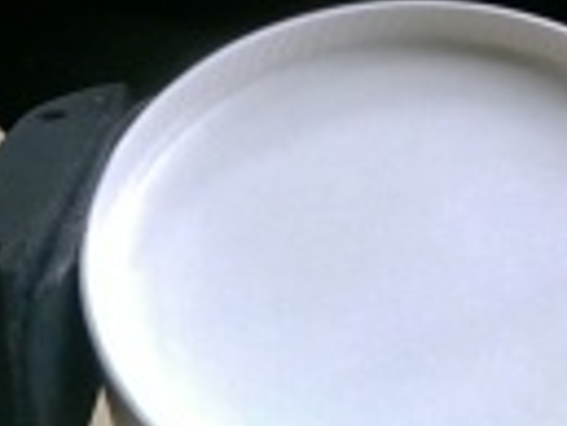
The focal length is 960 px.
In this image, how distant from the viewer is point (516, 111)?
0.293 ft

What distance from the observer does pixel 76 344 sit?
0.083m

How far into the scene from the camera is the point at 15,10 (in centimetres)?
119.7

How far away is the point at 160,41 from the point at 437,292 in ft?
3.706

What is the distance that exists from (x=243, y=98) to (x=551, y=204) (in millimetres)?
31

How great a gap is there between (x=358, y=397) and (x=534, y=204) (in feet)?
0.077

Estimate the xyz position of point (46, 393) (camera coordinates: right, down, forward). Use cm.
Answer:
(-1.8, 1.4, 7.6)

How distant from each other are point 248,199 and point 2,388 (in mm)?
26

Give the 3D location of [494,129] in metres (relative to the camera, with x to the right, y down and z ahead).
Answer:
(0.020, -0.008, 0.089)

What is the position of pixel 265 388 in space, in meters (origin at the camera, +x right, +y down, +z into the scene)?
(-0.001, 0.013, 0.076)

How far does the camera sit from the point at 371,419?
0.075 metres

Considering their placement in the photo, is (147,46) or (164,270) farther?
(147,46)

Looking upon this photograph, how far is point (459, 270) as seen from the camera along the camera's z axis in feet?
0.265

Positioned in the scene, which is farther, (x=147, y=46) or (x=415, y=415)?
(x=147, y=46)

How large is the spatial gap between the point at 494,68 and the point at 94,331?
46mm

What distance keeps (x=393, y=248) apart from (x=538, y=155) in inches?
0.66

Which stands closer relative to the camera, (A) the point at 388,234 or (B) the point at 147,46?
(A) the point at 388,234

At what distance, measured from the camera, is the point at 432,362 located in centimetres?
7.7

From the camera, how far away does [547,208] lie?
0.083 meters

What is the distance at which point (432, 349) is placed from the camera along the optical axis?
0.077 m

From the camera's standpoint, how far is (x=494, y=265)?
0.265ft
